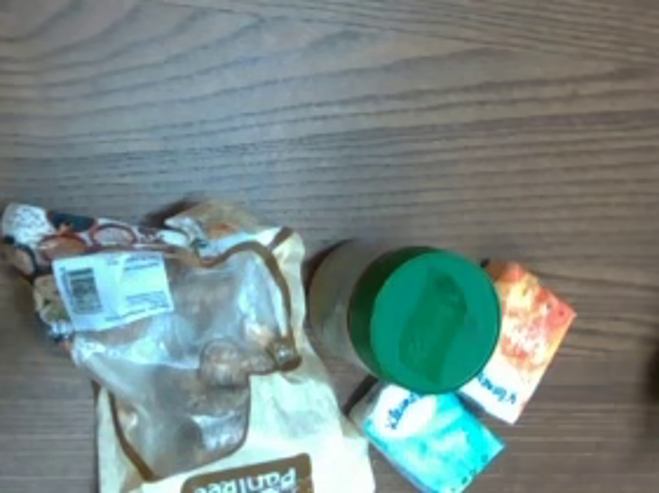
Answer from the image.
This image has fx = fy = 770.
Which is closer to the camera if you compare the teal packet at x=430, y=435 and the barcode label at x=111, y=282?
Should be the barcode label.
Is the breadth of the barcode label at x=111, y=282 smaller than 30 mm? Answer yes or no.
no
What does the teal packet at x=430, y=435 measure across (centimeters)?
It measures about 4.9 cm.
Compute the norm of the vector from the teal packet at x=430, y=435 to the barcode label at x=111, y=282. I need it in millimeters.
roughly 190 mm
